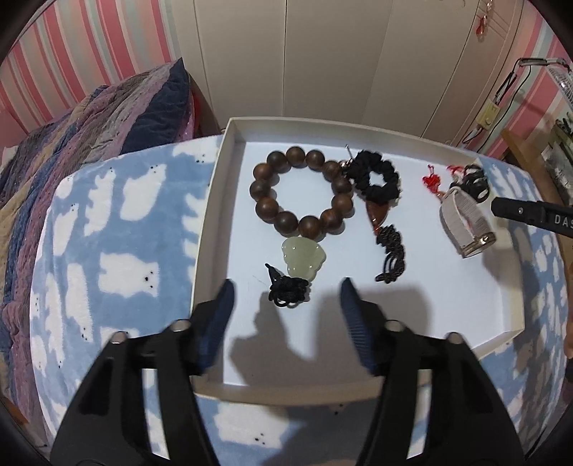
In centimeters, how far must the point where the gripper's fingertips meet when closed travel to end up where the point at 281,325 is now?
4.6

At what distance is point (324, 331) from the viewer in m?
0.156

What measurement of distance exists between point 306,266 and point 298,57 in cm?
87.2

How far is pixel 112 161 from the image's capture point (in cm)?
21.6

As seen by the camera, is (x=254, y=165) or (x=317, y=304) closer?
(x=317, y=304)

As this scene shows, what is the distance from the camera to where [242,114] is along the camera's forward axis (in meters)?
0.916

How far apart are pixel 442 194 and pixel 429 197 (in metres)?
0.021

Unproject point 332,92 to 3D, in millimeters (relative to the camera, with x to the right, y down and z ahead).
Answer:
(208, -613, 844)

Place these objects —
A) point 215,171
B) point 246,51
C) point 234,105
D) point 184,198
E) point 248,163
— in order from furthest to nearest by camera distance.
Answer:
point 234,105
point 246,51
point 248,163
point 184,198
point 215,171

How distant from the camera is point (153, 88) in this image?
0.679 metres

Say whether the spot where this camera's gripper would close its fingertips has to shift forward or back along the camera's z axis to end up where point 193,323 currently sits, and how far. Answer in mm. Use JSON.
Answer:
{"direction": "back", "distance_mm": 57}

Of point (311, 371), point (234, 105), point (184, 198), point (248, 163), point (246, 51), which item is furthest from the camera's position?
point (234, 105)

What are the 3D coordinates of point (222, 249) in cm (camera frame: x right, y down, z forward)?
(-5.2, 1.7, 17.6)

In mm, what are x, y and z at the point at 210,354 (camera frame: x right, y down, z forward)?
(-26, 43, 63)

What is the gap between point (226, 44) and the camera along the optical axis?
592mm

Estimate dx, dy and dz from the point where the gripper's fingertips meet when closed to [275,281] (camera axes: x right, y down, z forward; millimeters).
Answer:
(-7, 2, 19)

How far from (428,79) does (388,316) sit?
1.123 m

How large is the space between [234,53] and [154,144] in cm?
47.4

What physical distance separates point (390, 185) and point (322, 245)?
8.6 centimetres

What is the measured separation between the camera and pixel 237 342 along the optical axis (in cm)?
14.8

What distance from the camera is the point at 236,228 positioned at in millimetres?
187

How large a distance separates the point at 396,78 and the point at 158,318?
114.0 centimetres

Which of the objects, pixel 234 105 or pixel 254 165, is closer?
pixel 254 165

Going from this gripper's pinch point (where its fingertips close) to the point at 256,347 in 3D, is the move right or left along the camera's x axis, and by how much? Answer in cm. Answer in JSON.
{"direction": "left", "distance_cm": 2.2}

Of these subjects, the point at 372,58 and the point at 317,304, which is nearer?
the point at 317,304

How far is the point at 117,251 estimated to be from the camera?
16.8 centimetres

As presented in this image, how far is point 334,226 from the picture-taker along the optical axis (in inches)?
7.09
